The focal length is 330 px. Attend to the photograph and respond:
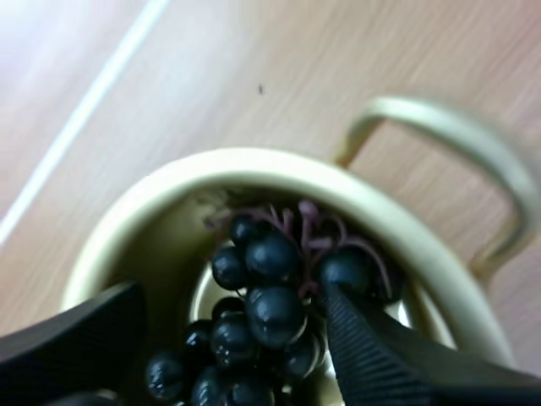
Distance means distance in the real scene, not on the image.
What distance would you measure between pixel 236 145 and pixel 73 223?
13.8 cm

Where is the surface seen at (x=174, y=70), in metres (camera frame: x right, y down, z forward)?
(-0.063, -0.088, 0.210)

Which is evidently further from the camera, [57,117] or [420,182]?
[57,117]

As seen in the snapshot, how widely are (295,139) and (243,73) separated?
5.3 centimetres

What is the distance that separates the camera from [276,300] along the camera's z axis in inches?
4.40

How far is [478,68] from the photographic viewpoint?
0.488ft

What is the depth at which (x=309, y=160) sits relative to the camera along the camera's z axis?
99mm

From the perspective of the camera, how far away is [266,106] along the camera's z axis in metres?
0.186

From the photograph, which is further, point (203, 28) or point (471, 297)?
point (203, 28)

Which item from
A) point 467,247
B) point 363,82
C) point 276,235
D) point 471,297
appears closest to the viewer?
point 471,297

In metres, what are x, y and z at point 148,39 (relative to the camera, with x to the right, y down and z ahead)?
(-0.084, -0.113, 0.219)

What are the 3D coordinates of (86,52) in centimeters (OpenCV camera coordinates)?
(-13.7, -11.4, 23.9)

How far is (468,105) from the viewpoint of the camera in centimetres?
14.9

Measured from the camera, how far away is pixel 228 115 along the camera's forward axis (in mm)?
194

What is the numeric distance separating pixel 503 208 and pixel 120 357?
0.526 feet

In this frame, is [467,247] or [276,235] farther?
[467,247]

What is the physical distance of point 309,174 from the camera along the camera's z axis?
0.097 metres

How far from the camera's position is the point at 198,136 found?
20.1 centimetres

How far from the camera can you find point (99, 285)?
131 mm

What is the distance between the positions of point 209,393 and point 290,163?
0.086 m

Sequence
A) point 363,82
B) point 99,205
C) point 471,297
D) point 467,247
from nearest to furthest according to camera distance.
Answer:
point 471,297, point 467,247, point 363,82, point 99,205

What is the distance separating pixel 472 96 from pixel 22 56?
32.7cm

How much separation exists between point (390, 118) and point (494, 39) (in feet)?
0.181
